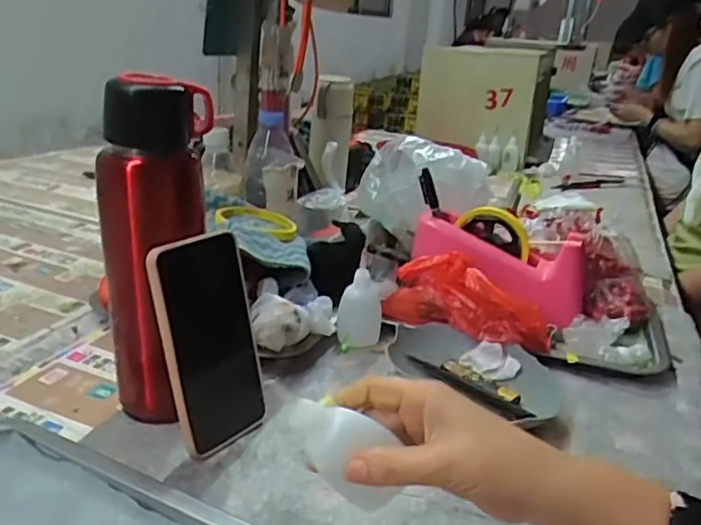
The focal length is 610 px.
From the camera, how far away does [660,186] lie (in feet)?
6.003

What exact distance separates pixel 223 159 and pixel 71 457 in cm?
43.4

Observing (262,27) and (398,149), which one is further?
(262,27)

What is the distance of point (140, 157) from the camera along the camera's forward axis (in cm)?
43.1

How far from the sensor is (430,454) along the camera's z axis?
0.321 meters

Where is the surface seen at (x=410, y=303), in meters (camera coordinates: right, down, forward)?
(0.063, 0.043, 0.632)

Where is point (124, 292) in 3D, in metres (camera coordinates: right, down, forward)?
(-0.174, 0.023, 0.467)

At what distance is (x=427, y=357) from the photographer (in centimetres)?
59.9

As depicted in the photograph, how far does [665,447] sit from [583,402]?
74 mm

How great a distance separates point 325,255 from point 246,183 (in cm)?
19.4

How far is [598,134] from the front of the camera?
75.55 inches

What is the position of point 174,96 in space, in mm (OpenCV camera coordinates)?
(-124, -117, 427)

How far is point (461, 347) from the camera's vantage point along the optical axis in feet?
1.984

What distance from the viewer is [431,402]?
1.118 feet

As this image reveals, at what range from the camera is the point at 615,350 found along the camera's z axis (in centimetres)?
59.0

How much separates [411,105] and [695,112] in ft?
2.582

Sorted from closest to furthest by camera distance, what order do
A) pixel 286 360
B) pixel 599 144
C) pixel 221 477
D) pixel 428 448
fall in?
pixel 428 448
pixel 221 477
pixel 286 360
pixel 599 144

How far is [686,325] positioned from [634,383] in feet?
0.566

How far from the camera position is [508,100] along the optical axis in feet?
4.441

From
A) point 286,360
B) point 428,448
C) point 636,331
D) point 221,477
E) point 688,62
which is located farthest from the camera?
point 688,62

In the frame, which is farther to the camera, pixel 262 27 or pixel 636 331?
pixel 262 27

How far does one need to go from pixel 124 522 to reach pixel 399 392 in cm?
20.3

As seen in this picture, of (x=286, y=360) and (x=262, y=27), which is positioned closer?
(x=286, y=360)
